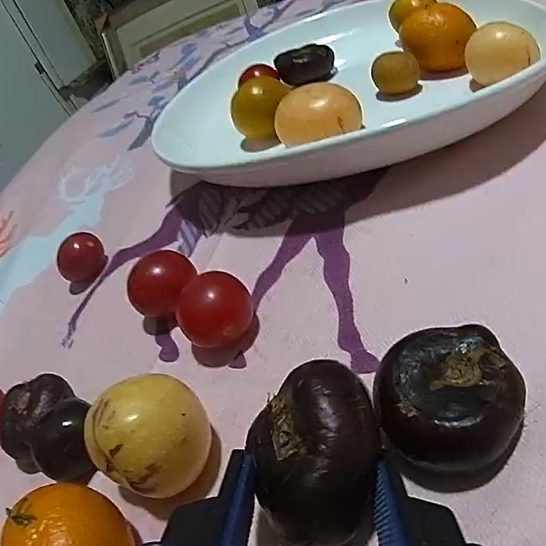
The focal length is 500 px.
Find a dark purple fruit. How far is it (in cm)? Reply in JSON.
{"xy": [27, 403], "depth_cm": 18.5}
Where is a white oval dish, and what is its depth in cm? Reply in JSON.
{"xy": [197, 138], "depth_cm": 29.0}
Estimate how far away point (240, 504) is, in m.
0.101
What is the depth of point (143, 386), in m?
0.140
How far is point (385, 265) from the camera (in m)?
0.184
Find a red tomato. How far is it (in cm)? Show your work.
Pixel: (215, 309)
Opposite edges: (187, 338), (242, 283)
Span in pixels = √((242 - 187)² + (338 - 283)²) = 78 px
Physical span ≈ 2.8 cm
Distance from the camera = focal length · physical span / span in pixels = 500 · 2.8 / 78 = 17.9 cm
